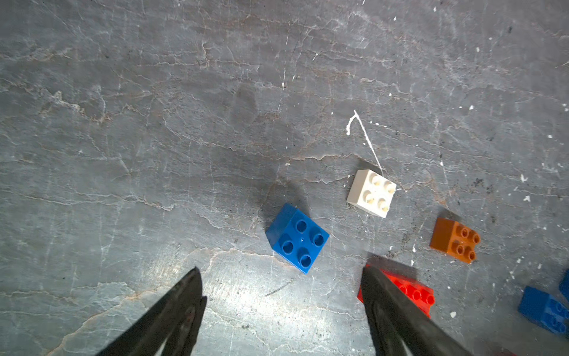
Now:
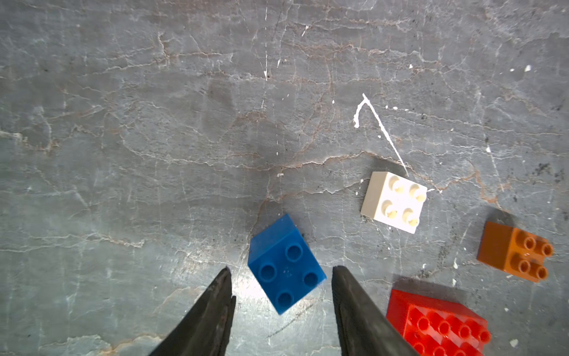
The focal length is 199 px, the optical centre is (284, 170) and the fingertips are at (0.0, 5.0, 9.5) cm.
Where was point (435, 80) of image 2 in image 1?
[407, 107]
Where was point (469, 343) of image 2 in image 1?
[419, 305]
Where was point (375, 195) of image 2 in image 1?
[359, 187]
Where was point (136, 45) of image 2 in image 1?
[183, 48]
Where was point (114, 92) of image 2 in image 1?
[162, 82]
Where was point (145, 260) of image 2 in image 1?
[173, 222]
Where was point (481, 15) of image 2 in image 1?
[441, 64]
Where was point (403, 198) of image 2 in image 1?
[379, 190]
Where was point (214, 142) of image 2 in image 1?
[238, 132]
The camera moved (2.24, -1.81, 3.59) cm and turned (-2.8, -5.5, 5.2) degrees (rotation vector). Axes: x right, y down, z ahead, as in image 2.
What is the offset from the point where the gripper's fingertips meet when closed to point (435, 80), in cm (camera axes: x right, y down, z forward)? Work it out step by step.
Same point in image 1: (407, 107)
Lens distortion: small
With the camera's turn undone = (407, 107) rotated by (2.8, 5.5, -5.2) degrees = (430, 79)
Disparity in x = 430 - 435 = -5 px, too small to triangulate
Depth ≈ 16.0 cm
Right of the camera ≈ 12.2 cm
Down from the camera ≈ -6.8 cm
Offset = (right, down, depth) - fingertips = (12.2, -6.8, 16.0) - (0.0, 5.0, 9.5) = (12.2, -11.8, 6.5) cm
Between the fingers? no
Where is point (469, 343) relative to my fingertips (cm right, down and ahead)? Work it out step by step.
Same point in image 1: (419, 305)
Lens distortion: small
With the camera's turn undone = (419, 305) rotated by (2.8, 5.5, -5.2) degrees = (456, 287)
Disparity in y = 287 - 343 = -56 px
Pixels from centre = 287 - 170 = 117 px
Depth = (focal length * move down - pixels from centre * move ahead) / disparity = (199 * (-1.81) - 117 * 3.59) / (-56) = (-360.19 - 420.03) / (-56) = -780.22 / (-56) = 13.9 cm
Right of the camera ≈ 13.0 cm
Down from the camera ≈ 11.3 cm
Offset = (right, down, depth) - fingertips = (13.0, 11.3, 13.9) - (0.0, 5.0, 9.5) = (13.0, 6.3, 4.4) cm
Between the fingers? no
